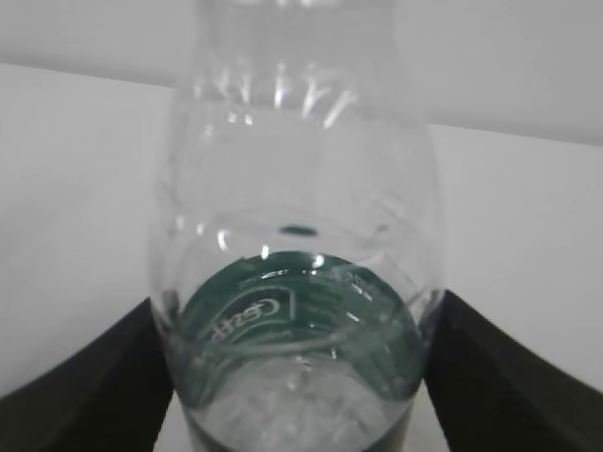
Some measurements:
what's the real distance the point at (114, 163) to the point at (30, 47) 264 mm
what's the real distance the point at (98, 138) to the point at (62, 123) 47 mm
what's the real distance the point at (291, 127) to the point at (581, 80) 218 mm
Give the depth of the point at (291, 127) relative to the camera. 375 mm
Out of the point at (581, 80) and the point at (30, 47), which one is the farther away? The point at (30, 47)
